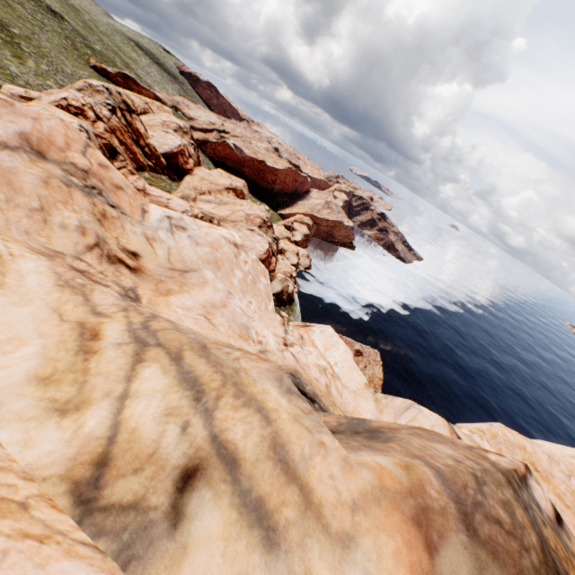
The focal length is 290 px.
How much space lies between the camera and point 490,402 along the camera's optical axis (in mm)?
57531

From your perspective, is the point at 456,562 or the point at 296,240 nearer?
the point at 456,562

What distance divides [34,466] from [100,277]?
4692 millimetres

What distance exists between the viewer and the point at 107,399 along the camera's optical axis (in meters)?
4.16

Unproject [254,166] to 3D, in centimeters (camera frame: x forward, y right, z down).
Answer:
(7688, -877, -3231)

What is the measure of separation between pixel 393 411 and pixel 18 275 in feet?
42.1

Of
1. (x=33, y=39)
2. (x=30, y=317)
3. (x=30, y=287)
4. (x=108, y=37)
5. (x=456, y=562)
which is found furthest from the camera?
(x=108, y=37)

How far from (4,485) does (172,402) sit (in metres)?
1.92

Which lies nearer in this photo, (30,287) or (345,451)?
(345,451)

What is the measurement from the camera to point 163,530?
3037mm

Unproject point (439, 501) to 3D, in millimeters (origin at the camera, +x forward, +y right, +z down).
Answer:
(4359, 2309, 3249)

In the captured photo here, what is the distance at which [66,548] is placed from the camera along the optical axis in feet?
8.26

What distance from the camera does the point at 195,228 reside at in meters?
13.3

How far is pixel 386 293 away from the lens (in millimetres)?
76125

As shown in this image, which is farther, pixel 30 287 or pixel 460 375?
pixel 460 375

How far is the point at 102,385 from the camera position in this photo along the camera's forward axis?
4.33 meters

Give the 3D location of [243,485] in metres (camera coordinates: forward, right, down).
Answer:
(3.65, -0.56, 2.51)

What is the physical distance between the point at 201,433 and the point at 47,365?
8.53 ft

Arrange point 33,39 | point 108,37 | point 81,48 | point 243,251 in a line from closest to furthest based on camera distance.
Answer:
point 243,251 → point 33,39 → point 81,48 → point 108,37

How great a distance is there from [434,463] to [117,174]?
12829 millimetres

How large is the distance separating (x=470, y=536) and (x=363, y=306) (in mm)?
61126

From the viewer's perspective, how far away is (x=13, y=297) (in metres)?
5.04

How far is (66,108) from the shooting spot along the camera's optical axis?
34125mm
